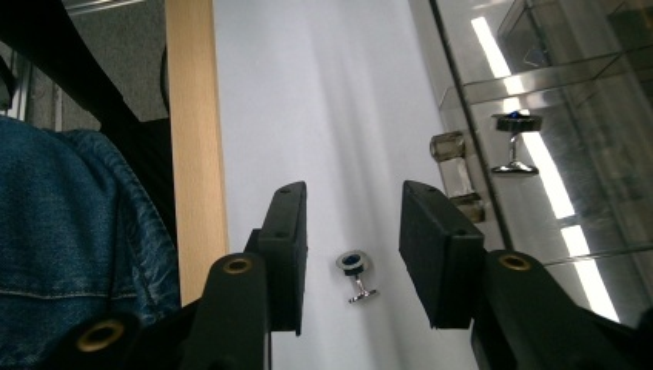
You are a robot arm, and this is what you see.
Using depth, how far is the surface at (136,181) from the surface at (373,80) in m? Digits only. 0.23
Tell me the distance between the surface at (461,190) and the surface at (100,253). [m] Digits only. 0.25
Tell me the distance from the viewpoint to the surface at (136,181). [m] Digits only. 0.31
How far is the surface at (100,253) from where the picture was taken in m? Digits only. 0.24
Where along the depth axis is the surface at (458,137), counting from the camera in m? Digits only. 0.12
Camera distance of the surface at (373,80) in m? Digits only. 0.23
i need the depth for the surface at (461,190)
[m] Digits only. 0.12
Would you say the surface at (236,51) or the surface at (618,315) is farther from the camera? surface at (236,51)
